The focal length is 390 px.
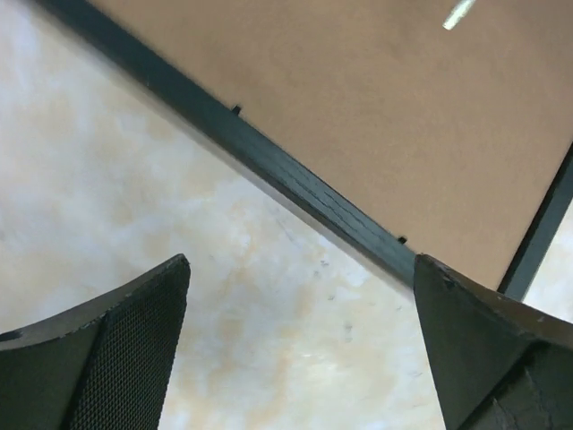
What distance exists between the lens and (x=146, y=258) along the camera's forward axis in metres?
0.195

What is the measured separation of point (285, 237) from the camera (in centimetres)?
21.0

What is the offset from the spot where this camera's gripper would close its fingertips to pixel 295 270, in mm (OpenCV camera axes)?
(-1, 11, 60)

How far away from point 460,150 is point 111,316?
214mm

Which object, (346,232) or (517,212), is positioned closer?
(346,232)

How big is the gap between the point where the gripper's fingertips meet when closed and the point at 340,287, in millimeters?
72

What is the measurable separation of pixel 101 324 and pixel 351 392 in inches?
6.49

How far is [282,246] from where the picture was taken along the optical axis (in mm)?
209

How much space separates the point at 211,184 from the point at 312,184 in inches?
2.13

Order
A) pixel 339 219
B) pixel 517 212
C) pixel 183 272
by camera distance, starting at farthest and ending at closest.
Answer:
pixel 517 212 → pixel 339 219 → pixel 183 272

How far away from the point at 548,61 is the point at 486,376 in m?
0.248

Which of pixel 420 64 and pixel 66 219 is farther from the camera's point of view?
pixel 420 64

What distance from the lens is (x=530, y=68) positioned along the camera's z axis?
0.799 feet

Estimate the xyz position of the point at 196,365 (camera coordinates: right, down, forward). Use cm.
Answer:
(-4.5, 7.6, 19.6)

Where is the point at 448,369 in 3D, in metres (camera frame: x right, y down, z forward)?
(0.047, 0.045, 0.110)

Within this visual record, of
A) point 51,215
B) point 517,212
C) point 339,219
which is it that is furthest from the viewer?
point 517,212

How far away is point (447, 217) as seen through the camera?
0.756 ft

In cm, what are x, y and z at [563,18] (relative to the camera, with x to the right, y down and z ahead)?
(18.9, -13.4, 25.3)

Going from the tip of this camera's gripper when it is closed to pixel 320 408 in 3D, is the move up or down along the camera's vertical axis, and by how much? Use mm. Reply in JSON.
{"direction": "down", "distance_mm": 85}

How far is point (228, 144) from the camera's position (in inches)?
8.08

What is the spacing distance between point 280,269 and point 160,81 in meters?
0.115

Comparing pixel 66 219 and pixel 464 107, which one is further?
pixel 464 107

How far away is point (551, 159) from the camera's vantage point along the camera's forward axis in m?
0.246

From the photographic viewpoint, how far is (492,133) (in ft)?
0.776

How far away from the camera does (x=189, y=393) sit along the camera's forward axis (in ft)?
0.638

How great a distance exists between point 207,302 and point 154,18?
14.8 cm

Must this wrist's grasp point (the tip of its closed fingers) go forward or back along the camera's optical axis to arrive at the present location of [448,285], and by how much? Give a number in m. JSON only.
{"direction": "back", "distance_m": 0.038}
